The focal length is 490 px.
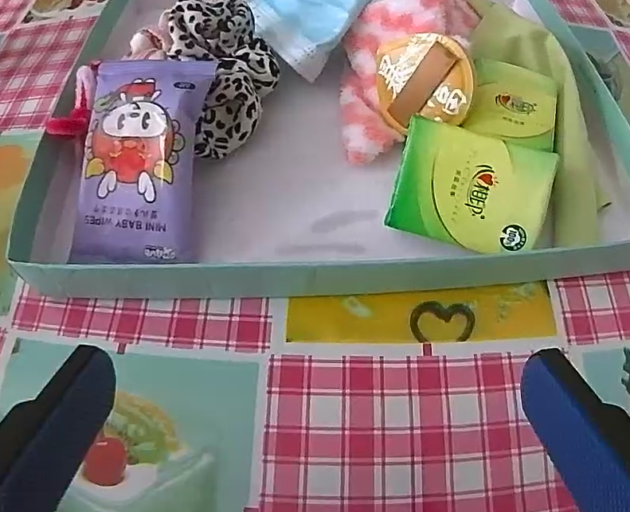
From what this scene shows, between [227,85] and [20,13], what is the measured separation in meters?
0.282

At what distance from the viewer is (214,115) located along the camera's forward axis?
0.695 ft

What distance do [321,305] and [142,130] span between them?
105 mm

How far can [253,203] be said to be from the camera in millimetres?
221

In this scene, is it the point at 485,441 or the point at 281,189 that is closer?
the point at 485,441

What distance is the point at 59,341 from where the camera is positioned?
19.1 cm

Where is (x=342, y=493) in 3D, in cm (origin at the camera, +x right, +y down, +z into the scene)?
(0.9, 8.4, 15.9)

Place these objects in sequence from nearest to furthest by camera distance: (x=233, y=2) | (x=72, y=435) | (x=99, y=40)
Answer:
(x=72, y=435), (x=233, y=2), (x=99, y=40)

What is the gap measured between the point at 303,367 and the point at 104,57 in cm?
22.0

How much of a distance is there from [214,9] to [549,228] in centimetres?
19.6

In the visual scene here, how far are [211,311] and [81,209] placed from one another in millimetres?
75

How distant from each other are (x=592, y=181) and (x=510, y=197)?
59mm

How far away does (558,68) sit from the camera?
22.4 cm

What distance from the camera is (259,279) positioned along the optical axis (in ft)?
0.607

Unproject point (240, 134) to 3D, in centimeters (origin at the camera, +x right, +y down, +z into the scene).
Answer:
(-3.5, -5.7, 22.4)

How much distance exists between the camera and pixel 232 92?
211mm

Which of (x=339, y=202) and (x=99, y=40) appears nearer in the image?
(x=339, y=202)

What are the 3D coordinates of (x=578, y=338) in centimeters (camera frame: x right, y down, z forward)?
(11.2, 3.7, 18.6)

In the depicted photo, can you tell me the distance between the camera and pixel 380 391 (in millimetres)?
179

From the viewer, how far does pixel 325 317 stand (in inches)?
7.70

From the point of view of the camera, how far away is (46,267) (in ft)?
0.569

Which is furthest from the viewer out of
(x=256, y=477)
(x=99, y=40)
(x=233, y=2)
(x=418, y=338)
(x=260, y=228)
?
(x=99, y=40)

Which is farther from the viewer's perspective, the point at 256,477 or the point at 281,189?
the point at 281,189
